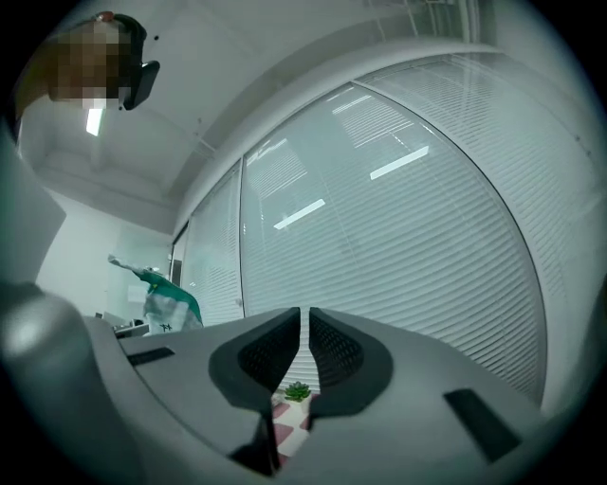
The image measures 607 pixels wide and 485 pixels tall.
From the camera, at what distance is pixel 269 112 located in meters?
1.12

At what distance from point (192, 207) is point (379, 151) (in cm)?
203.1

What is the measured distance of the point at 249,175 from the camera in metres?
0.93

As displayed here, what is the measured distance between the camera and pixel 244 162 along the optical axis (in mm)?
1047

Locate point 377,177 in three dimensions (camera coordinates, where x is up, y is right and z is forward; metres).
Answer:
(0.221, 0.259, 0.449)

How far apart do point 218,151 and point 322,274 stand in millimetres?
2248

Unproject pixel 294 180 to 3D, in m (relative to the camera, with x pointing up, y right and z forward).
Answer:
(0.294, -0.048, 0.672)

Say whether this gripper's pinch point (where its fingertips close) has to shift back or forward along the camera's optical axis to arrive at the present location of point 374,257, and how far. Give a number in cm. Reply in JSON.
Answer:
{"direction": "forward", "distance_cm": 29.3}

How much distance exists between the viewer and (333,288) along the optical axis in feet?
1.45

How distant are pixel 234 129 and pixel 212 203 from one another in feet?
4.26

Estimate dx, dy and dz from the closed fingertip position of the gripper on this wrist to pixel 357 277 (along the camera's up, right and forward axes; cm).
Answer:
(-5.9, 16.6, 30.6)

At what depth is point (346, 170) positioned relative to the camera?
0.53m

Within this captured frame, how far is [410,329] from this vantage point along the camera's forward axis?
293 millimetres

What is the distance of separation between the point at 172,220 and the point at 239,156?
2.04 meters

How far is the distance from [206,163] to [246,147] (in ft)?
4.62

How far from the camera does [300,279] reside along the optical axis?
20.18 inches

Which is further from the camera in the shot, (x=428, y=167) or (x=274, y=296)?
(x=274, y=296)

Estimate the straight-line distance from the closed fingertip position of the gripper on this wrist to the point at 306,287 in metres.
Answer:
0.40

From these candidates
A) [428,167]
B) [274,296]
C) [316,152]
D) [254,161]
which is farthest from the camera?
[254,161]

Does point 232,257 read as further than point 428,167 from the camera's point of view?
Yes

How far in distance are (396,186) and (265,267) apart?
23.79 inches

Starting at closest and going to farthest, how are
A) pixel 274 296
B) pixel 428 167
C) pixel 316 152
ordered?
pixel 428 167 < pixel 274 296 < pixel 316 152

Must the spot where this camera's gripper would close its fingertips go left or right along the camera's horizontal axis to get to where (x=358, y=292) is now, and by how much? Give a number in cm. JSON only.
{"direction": "right", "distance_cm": 16.6}

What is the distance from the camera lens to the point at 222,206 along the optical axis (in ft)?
3.47

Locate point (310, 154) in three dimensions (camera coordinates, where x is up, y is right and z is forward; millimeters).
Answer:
(434, 32, 664)

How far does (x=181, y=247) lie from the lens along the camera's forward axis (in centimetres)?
189.2

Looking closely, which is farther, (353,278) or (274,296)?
(274,296)
